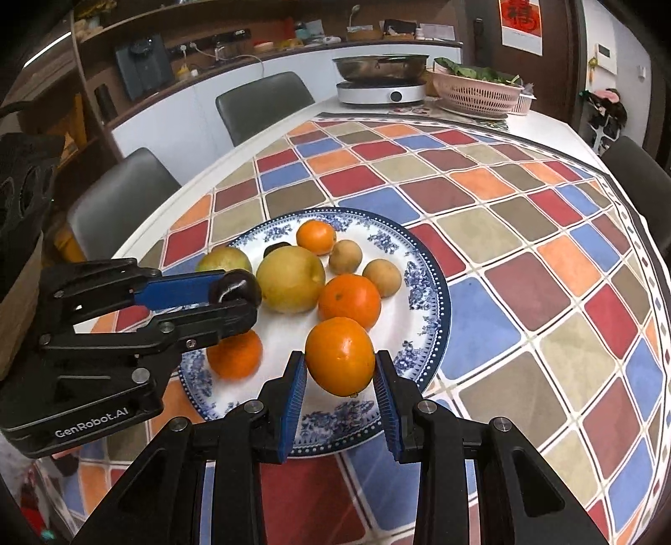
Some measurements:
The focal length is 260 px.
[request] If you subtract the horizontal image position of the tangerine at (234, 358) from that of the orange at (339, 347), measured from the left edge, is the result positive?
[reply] Yes
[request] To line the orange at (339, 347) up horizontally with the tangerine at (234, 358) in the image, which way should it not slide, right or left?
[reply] Right
